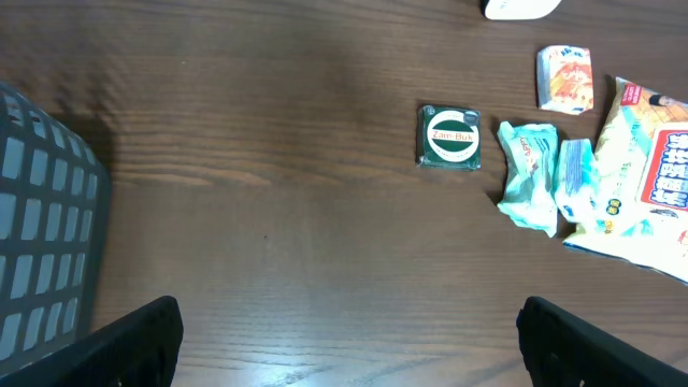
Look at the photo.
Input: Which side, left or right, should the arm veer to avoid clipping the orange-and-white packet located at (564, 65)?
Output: left
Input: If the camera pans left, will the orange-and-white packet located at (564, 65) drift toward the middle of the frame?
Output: no
